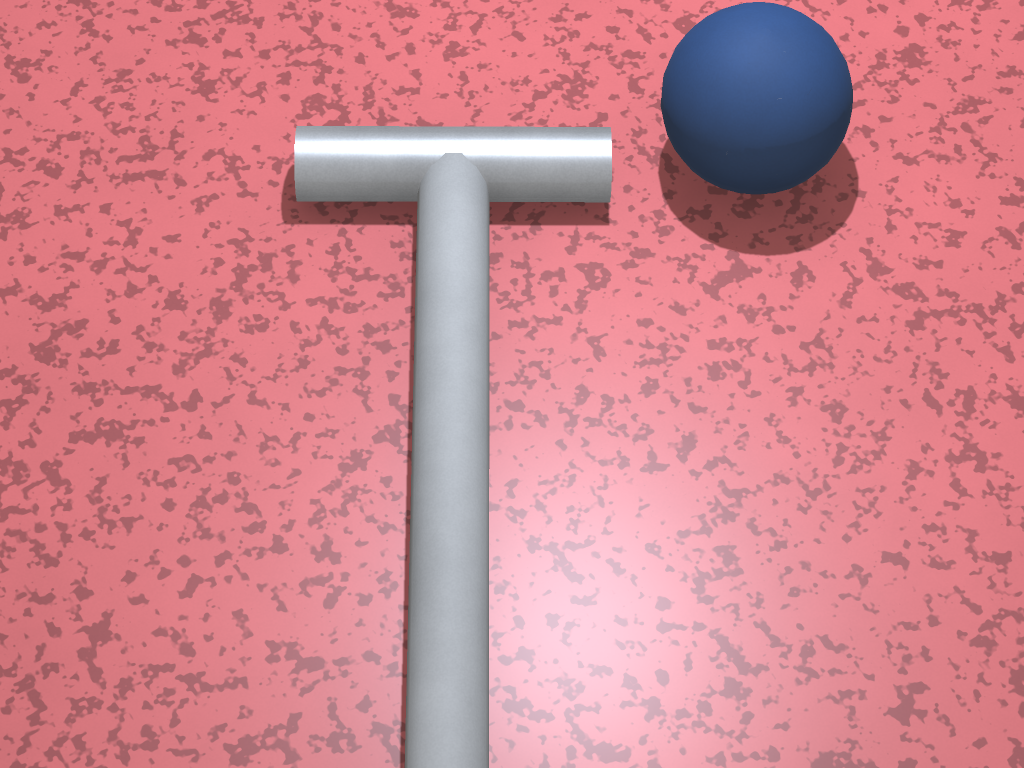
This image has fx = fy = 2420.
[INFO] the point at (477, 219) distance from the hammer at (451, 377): 0.069 m.
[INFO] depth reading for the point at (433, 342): 0.792 m.
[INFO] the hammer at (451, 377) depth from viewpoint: 0.782 m.
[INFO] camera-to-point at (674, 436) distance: 0.800 m.
